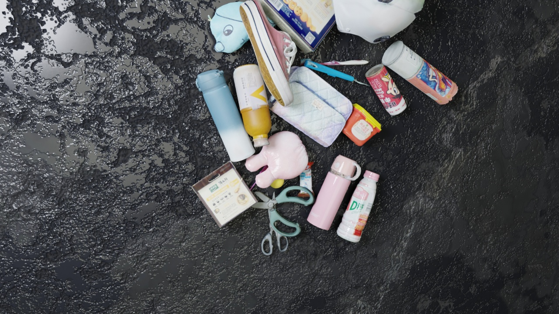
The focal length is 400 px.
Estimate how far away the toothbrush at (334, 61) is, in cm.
101.7
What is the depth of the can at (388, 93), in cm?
105.5
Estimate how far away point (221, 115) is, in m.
0.91
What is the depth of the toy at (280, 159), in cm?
99.8
